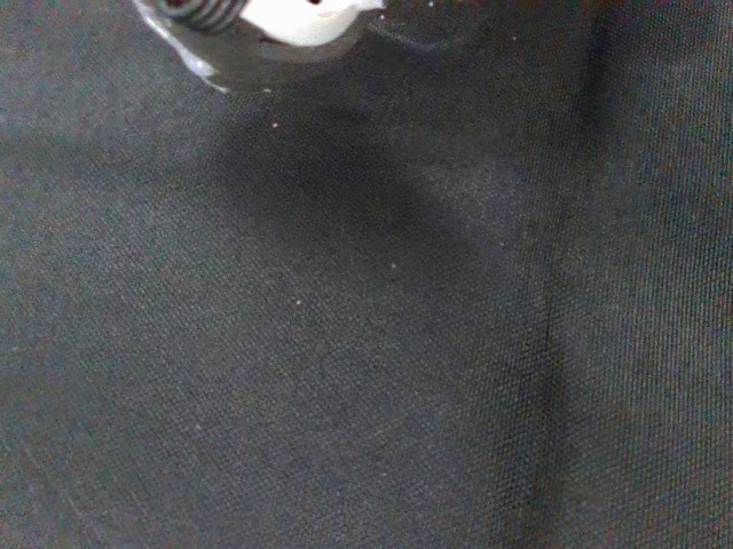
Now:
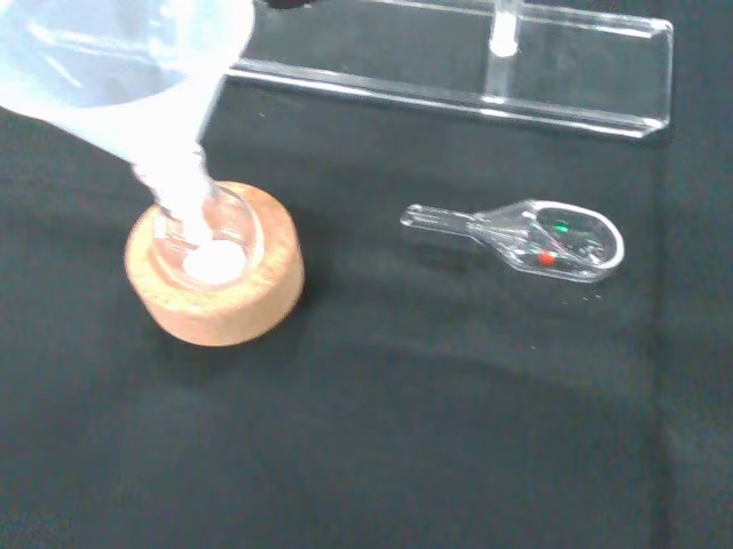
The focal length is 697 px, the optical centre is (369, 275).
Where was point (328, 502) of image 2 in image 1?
out of view
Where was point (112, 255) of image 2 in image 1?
out of view
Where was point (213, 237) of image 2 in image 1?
out of view
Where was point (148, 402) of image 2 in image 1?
out of view
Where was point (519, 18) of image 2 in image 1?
out of view
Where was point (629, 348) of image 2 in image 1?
[507, 129]
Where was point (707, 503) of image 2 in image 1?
[643, 525]
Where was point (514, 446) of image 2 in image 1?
[182, 365]
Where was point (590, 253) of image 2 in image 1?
out of view
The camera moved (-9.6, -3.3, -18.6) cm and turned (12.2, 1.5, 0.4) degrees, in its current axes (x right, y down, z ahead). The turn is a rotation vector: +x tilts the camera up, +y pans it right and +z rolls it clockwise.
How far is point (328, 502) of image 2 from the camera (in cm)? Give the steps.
Same point in image 1: out of view, so can't triangulate
Estimated depth ≈ 28.9 cm
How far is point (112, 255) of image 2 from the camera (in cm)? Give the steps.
Same point in image 1: out of view, so can't triangulate
Estimated depth ≈ 36.4 cm
